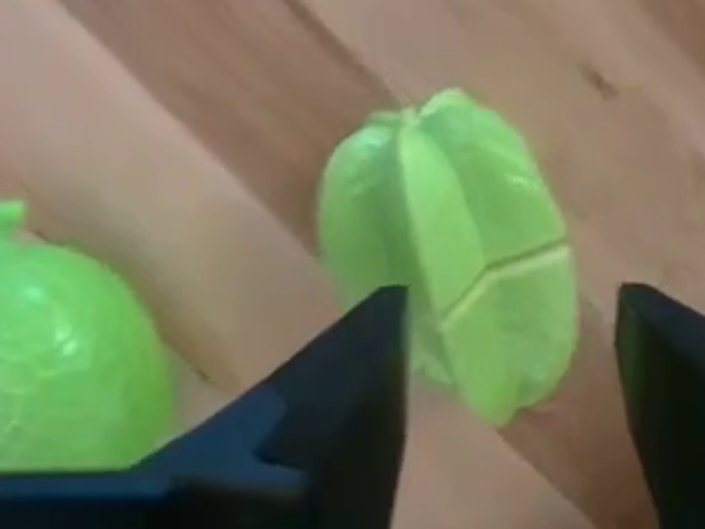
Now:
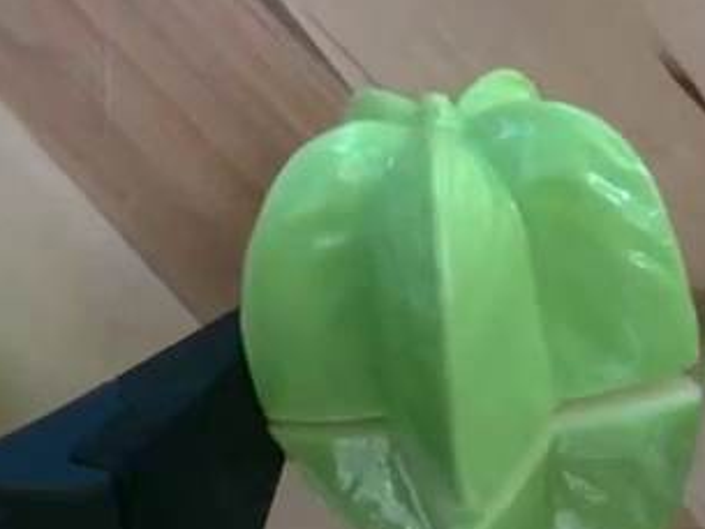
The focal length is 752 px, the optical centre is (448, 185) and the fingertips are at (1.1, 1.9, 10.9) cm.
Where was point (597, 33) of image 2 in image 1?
[535, 49]
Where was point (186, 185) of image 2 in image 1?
[281, 149]
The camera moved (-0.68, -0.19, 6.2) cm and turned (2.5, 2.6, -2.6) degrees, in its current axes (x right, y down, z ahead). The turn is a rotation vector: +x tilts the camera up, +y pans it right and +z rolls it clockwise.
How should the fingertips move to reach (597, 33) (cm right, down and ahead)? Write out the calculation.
Same point in image 1: (535, 49)
Lens distortion: small
With the camera's turn undone = (535, 49) rotated by (-2.5, -2.6, 2.6) degrees = (505, 86)
Disparity in x = 505 - 597 = -92 px
Pixels from centre = 505 - 448 = 57 px
Depth = (focal length × move right - pixels from centre × move ahead) / disparity = (752 × (-0.68) - 57 × 6.2) / (-92) = (-511.36 - 353.4) / (-92) = -864.76 / (-92) = 9.4 cm
Right of the camera = (x - centre x) × depth / focal length = (597 - 448) × 9.4 / 752 = 1.9 cm
Down from the camera = (y - centre y) × depth / focal length = (33 - 185) × 9.4 / 752 = -1.9 cm
Offset = (right, down, depth) - fingertips = (1.9, -1.9, 9.4) - (1.1, 1.9, 10.9) = (0.8, -3.8, -1.5) cm
Between the fingers? no
